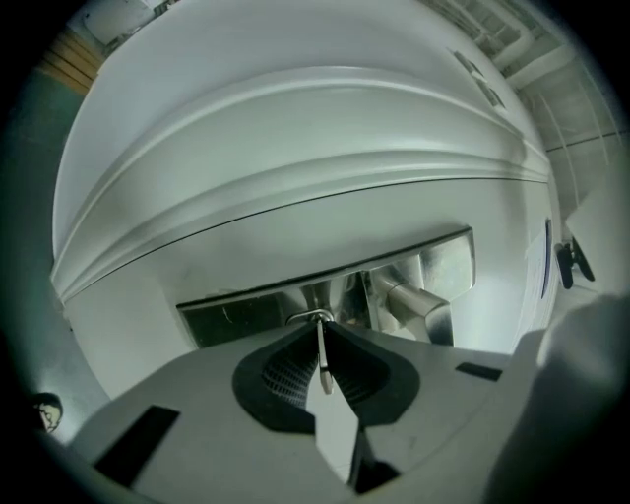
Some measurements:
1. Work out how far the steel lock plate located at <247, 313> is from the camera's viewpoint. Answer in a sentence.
It's 10.7 cm away.
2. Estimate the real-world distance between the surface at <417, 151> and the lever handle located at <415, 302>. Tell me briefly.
Somewhere around 14.2 cm.
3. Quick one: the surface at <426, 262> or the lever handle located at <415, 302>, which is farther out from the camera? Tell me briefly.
The surface at <426, 262>, I'd say.
